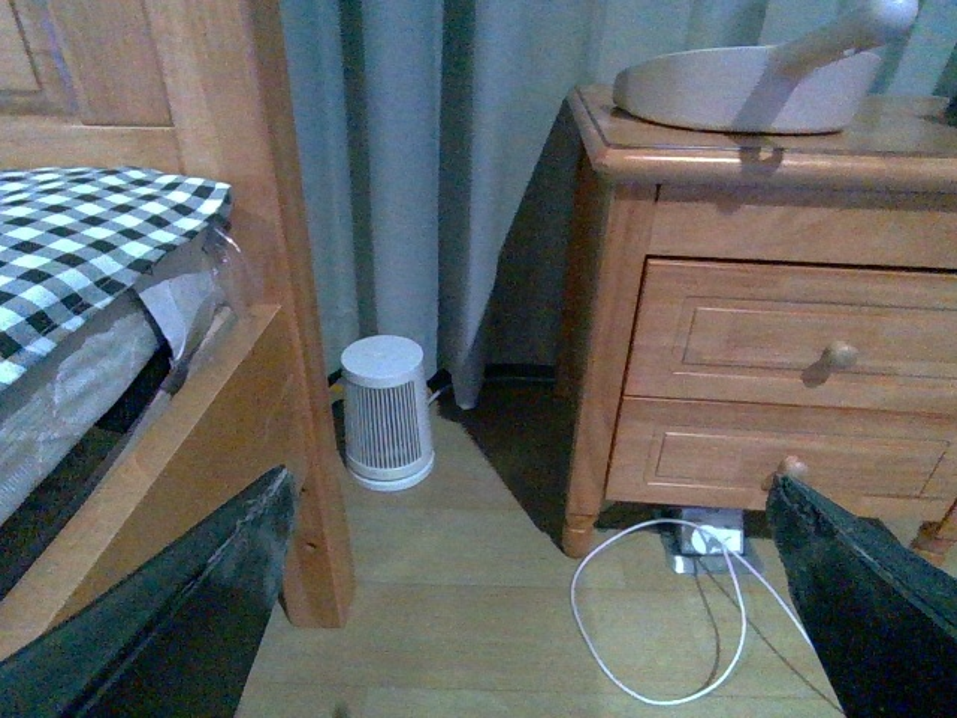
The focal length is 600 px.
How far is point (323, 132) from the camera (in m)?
0.78
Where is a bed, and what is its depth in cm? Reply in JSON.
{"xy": [91, 241], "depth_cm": 29.7}
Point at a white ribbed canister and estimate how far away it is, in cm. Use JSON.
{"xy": [386, 410], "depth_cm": 82.2}
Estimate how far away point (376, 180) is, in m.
0.82
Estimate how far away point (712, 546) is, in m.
0.76
